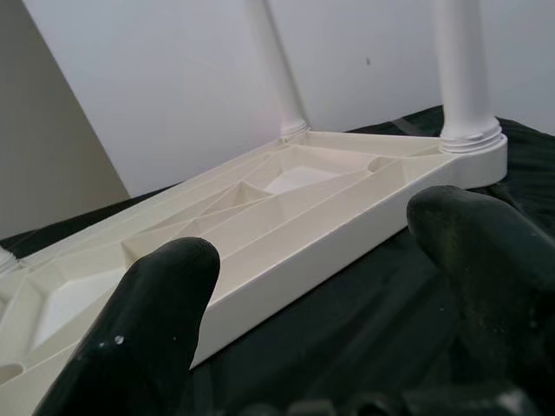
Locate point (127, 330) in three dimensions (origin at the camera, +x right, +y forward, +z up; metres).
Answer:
(-0.027, 0.062, -0.023)

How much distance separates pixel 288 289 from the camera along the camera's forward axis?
0.705 feet

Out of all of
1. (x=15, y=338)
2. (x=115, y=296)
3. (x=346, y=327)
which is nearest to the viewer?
(x=115, y=296)

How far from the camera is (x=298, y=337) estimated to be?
0.193m

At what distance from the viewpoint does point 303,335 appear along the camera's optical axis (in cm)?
19.3

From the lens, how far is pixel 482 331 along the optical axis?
0.240ft

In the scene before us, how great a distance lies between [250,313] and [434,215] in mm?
145

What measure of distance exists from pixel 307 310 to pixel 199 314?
5.14 inches

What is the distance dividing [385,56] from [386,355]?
497mm

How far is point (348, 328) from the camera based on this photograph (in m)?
0.186

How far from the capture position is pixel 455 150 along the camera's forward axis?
0.270 metres

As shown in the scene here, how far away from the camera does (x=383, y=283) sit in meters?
0.209

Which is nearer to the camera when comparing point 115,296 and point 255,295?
point 115,296

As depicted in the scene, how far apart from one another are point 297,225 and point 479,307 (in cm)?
17.7

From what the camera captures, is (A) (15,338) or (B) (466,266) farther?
(A) (15,338)

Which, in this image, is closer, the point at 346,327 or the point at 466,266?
the point at 466,266

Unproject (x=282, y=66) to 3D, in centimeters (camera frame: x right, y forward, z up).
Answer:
(0.5, 54.4, 21.3)

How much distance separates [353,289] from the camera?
212 mm

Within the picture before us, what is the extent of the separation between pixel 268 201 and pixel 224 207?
0.074 metres

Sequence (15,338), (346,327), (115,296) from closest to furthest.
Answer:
(115,296)
(346,327)
(15,338)

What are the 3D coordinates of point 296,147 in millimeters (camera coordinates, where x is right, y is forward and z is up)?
(24, 489, 78)

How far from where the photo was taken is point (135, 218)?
0.404 m

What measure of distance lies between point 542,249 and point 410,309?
13.5 centimetres
